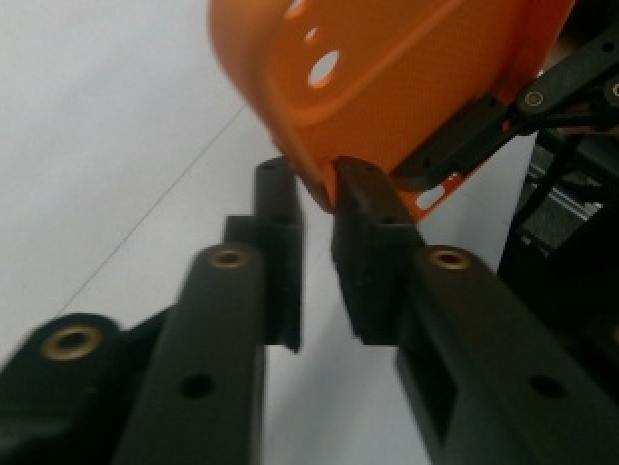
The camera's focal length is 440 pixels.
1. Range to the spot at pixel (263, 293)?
roughly 7.4 centimeters
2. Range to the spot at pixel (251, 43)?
roughly 7.1 centimeters
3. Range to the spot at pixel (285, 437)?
roughly 20.9 centimeters
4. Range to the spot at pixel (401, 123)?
roughly 13.5 centimeters
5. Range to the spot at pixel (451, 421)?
roughly 6.5 centimeters
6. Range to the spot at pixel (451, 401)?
roughly 7.0 centimeters
